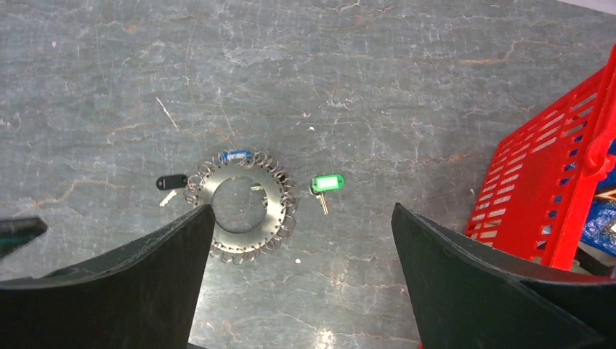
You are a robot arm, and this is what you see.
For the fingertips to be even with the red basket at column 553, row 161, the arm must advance 5.1 inches.
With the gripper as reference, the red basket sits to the right.
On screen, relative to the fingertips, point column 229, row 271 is lower.
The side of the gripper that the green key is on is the right.
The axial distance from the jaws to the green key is 8.3 inches.
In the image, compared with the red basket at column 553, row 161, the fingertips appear lower.
